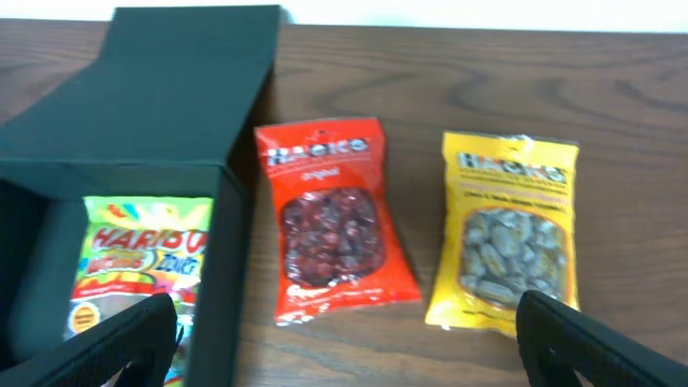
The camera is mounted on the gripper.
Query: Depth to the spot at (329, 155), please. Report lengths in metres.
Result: 0.303 metres.
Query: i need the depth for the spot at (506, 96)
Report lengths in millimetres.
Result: 351 millimetres.
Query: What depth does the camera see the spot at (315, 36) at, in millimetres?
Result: 388 millimetres.
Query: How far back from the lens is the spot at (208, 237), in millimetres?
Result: 225 millimetres.
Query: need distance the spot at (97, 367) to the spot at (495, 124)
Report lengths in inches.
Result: 13.8 inches.
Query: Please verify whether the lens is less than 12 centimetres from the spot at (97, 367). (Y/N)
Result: Y.
